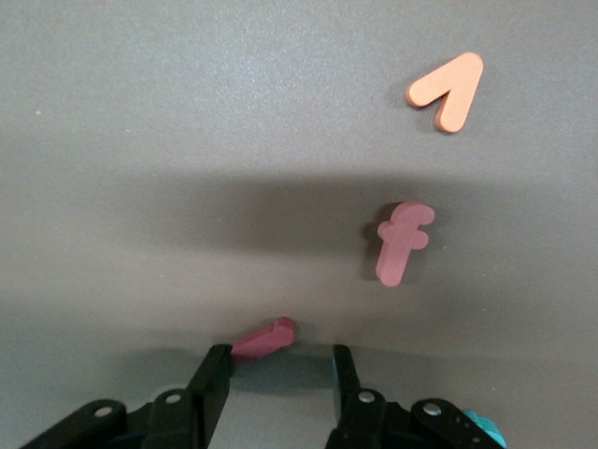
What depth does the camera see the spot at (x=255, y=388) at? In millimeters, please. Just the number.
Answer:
160
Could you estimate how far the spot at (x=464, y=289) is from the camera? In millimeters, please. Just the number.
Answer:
148
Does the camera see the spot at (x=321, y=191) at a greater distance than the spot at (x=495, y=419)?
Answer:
no
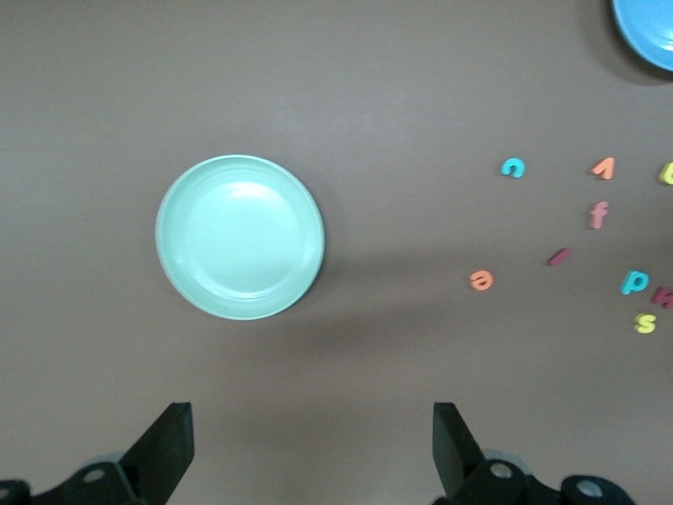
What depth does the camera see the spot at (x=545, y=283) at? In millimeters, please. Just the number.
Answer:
515
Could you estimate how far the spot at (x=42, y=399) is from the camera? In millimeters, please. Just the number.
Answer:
548
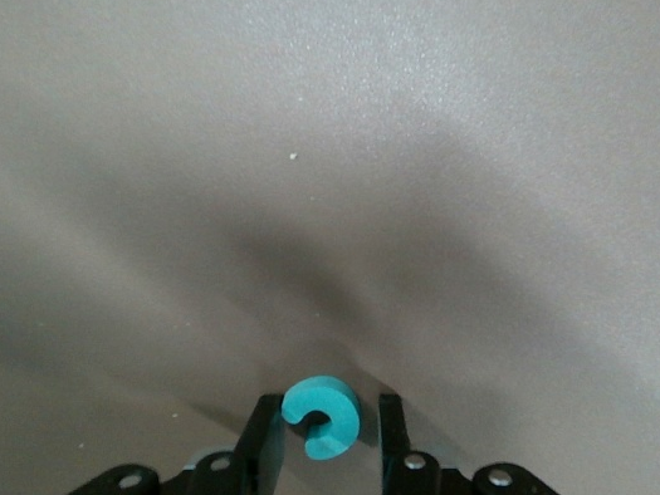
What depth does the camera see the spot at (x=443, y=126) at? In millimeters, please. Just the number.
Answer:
138
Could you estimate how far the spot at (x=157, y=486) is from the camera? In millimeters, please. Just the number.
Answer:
115
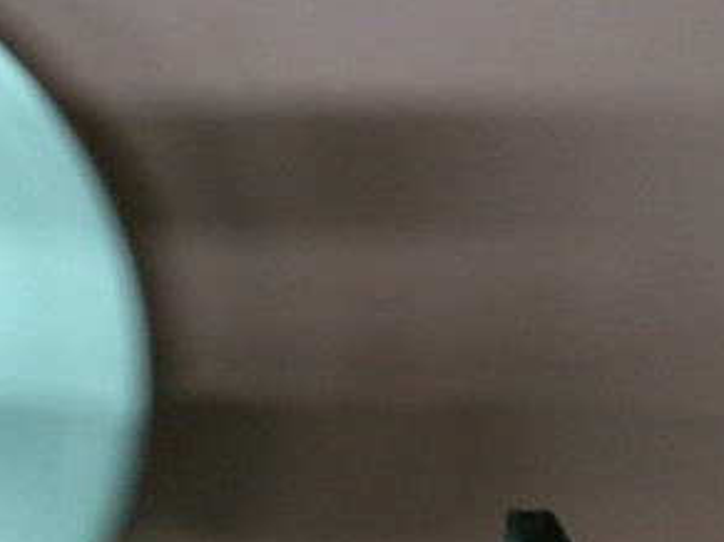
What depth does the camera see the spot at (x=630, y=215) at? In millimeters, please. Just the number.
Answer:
229
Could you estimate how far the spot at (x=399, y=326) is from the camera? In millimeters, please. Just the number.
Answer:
235
